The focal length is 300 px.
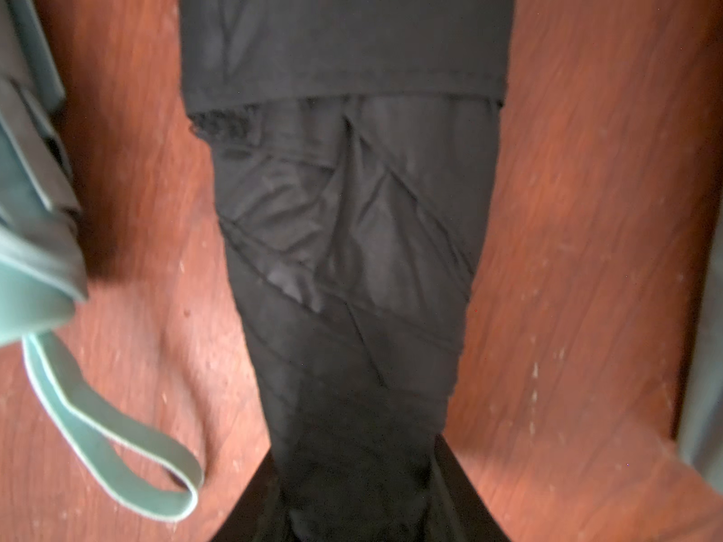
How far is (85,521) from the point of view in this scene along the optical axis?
0.124 meters

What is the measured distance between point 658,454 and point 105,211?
0.638ft

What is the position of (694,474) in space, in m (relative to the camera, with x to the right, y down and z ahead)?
(0.110, 0.062, 0.100)

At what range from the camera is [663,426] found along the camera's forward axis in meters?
0.097

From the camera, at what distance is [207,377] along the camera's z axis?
0.351 ft

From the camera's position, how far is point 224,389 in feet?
0.352

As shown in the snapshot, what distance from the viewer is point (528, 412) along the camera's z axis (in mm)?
99

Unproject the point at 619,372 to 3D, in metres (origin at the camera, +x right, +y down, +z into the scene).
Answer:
(0.081, 0.030, 0.095)

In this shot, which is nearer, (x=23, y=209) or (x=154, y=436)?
(x=23, y=209)

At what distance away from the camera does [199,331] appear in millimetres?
104

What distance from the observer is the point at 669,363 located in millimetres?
93

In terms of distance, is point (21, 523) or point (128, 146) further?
point (21, 523)

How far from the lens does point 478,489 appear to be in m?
0.106

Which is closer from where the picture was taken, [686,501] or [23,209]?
[23,209]

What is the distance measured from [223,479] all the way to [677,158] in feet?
0.574

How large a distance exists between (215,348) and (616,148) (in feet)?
0.444

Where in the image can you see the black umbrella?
(355, 263)
